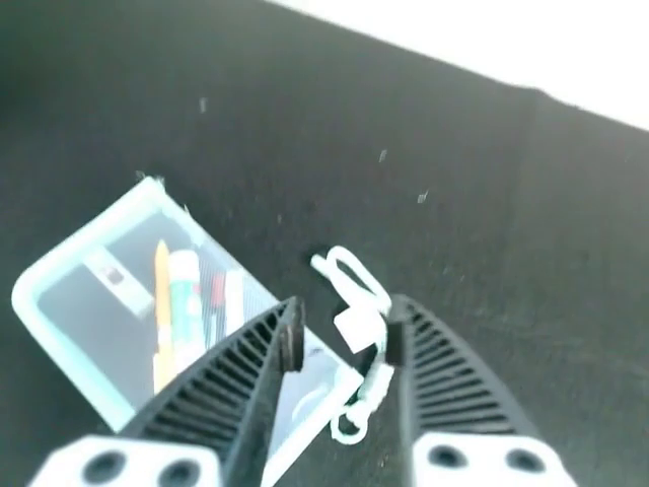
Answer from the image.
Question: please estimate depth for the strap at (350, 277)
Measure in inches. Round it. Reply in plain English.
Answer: In this image, the depth of the strap at (350, 277) is roughly 14 inches.

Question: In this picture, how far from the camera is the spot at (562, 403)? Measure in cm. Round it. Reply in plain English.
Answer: From the viewpoint of this photo, the spot at (562, 403) is 33 centimeters away.

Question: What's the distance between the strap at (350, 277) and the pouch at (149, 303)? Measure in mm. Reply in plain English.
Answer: The 3D distance between the strap at (350, 277) and the pouch at (149, 303) comes to 144 millimeters.

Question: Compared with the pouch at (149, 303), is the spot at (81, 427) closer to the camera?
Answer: yes

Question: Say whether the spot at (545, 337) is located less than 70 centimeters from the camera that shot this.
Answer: yes

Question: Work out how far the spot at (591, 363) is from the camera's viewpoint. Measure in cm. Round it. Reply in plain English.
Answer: The spot at (591, 363) appears at a camera distance of 35 centimeters.

